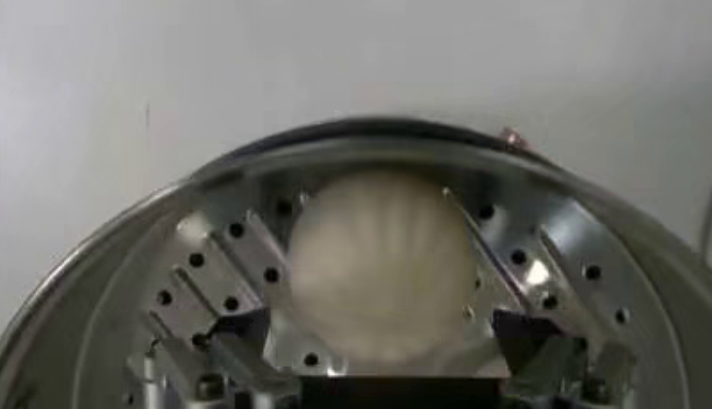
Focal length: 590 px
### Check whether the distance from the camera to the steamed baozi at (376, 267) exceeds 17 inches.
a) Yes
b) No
b) No

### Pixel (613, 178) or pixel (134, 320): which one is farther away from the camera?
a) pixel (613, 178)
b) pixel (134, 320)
a) pixel (613, 178)

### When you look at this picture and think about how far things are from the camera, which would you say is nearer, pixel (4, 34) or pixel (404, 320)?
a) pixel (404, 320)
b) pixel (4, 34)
a) pixel (404, 320)

